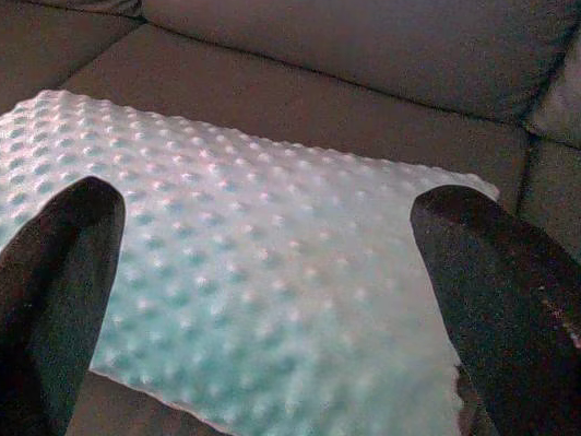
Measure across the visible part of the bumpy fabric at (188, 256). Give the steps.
Physical size ≈ 19.4 cm
Edge pixels: (160, 398), (215, 126)
Size in the image = √((215 − 160)² + (398 − 126)²) = 278 px
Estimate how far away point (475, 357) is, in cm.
8.1
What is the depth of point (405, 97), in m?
0.497
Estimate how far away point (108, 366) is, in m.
0.247
